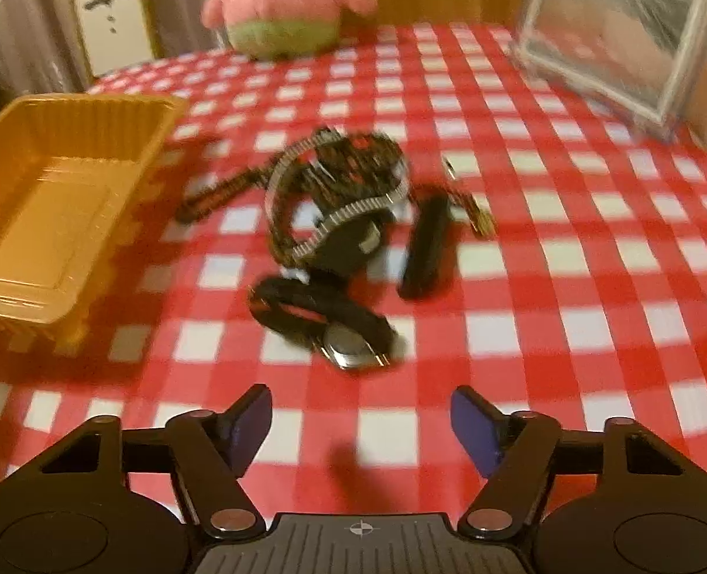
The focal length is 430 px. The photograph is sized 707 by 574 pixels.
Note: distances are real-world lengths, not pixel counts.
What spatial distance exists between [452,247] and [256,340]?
132 mm

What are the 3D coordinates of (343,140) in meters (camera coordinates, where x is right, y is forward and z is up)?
(-0.009, 0.348, 0.121)

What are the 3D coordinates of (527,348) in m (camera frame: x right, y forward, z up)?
(0.090, 0.215, -0.032)

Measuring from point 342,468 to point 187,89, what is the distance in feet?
1.757

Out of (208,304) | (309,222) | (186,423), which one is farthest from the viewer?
(309,222)

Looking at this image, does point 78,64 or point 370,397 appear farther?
point 78,64

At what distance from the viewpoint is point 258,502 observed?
180 mm

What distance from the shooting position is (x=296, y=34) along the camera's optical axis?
1.623ft

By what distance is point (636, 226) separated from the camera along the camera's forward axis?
0.860ft

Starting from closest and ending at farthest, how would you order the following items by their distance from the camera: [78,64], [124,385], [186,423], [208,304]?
[186,423] < [124,385] < [208,304] < [78,64]

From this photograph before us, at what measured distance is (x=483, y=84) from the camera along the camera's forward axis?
42.5 centimetres

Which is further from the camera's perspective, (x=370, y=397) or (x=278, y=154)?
(x=278, y=154)

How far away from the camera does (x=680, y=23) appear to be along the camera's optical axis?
0.829ft

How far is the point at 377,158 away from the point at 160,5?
151.4 centimetres

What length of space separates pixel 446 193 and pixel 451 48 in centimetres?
34.3

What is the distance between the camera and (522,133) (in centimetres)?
35.3

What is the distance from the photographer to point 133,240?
12.74 inches

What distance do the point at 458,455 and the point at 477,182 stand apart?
20.6 centimetres

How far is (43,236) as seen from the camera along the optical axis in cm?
31.4

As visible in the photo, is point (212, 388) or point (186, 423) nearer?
point (186, 423)

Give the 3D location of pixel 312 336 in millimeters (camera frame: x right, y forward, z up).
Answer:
(-21, 226, -25)

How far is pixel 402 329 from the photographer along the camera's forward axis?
23.4 centimetres

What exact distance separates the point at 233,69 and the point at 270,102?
0.541ft
